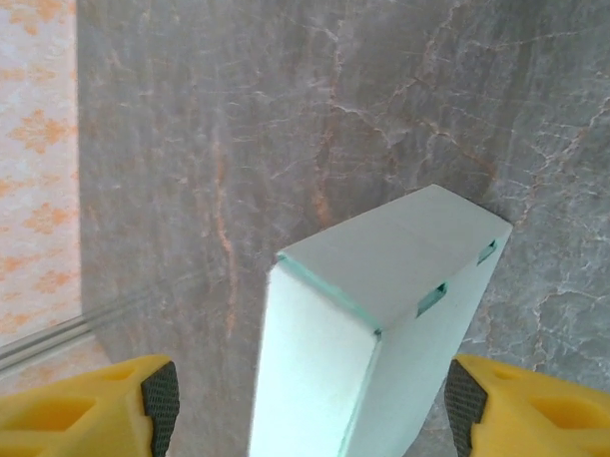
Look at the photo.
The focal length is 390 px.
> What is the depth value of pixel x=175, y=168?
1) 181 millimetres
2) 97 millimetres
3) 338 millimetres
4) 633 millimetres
3)
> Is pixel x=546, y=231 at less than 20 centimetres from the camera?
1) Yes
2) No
1)
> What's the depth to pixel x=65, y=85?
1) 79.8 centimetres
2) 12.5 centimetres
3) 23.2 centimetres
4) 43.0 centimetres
4)
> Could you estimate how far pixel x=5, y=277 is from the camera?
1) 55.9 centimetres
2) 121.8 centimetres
1)
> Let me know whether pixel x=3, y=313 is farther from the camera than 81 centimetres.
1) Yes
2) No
2)
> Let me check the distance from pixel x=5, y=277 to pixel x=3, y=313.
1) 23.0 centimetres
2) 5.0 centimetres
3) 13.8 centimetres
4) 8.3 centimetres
4)
